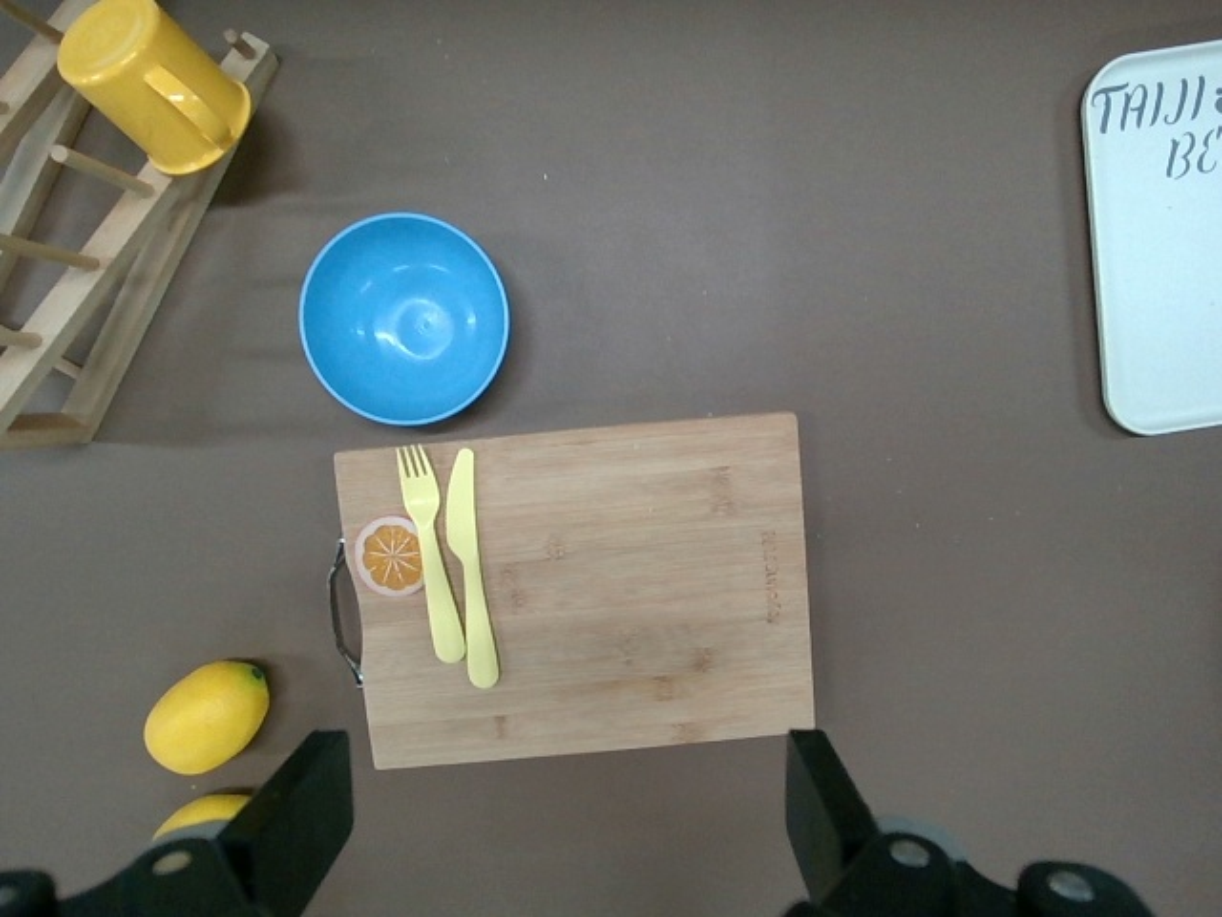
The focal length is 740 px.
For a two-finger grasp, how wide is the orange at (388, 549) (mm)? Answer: 46
